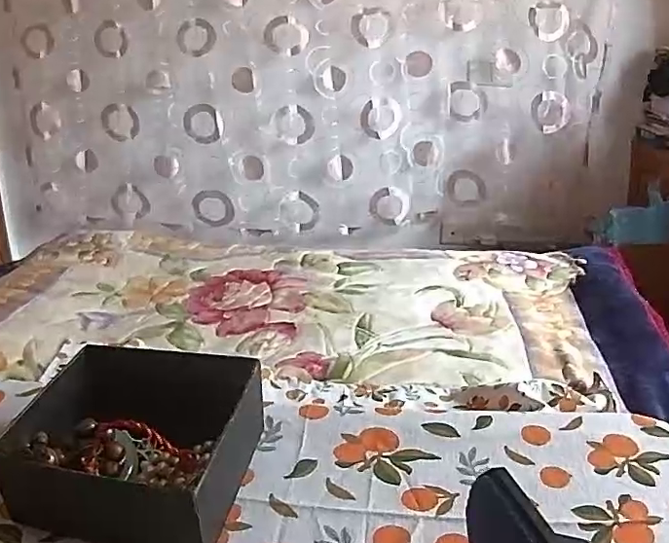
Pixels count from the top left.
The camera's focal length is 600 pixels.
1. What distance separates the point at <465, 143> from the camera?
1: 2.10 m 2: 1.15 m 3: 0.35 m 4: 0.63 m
1
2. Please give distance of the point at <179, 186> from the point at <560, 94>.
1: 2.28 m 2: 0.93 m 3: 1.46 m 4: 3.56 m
3
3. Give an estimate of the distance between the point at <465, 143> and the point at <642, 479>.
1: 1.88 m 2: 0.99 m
1
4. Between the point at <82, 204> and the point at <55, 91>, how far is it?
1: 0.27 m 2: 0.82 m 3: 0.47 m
3
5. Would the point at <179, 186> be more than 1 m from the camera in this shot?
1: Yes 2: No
1
